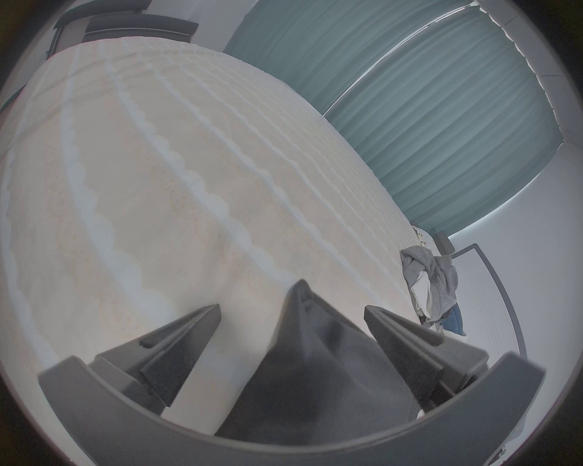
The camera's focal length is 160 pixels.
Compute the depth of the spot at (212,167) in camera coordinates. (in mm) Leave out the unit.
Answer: 131
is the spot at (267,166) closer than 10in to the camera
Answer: Yes.
